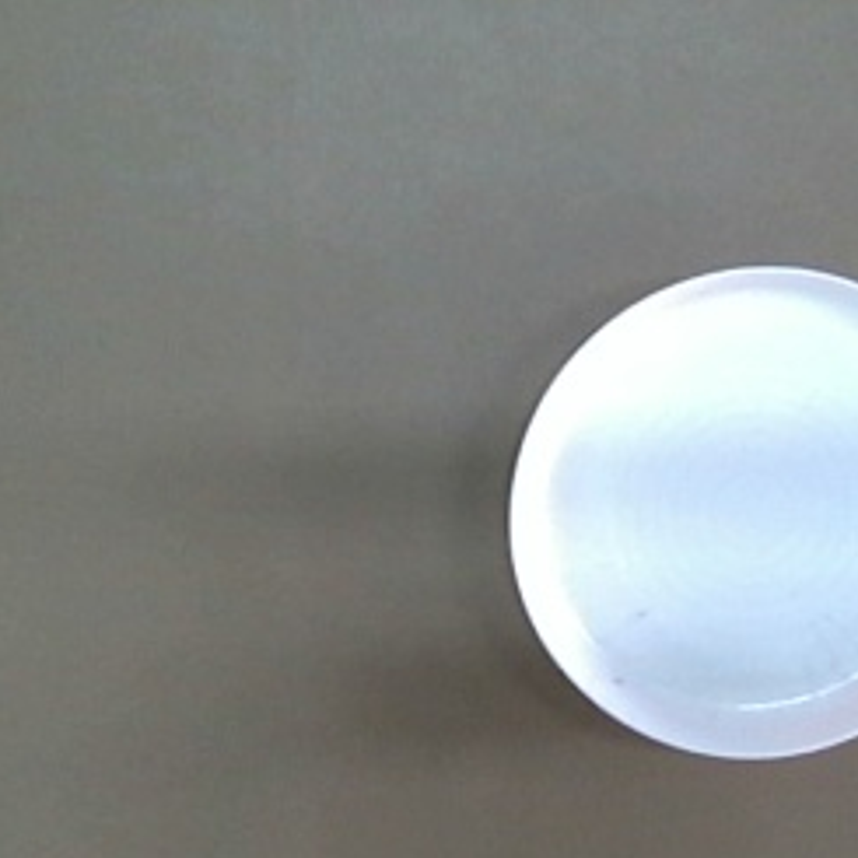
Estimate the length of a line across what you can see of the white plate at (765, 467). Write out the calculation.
True size: about 18.4 cm
Opposite edges: (758, 267), (758, 758)
Size in pixels = 758 - 267 = 491 px
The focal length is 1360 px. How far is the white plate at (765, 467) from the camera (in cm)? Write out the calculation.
Depth = focal length * true size / size in pixels = 1360 * 18.4 / 491 = 51.0 cm
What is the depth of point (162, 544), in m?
0.511
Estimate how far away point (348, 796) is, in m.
0.532
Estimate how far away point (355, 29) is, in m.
0.476
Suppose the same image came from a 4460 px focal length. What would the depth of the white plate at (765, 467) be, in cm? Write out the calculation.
Depth = focal length * true size / size in pixels = 4460 * 18.4 / 491 = 167.1 cm
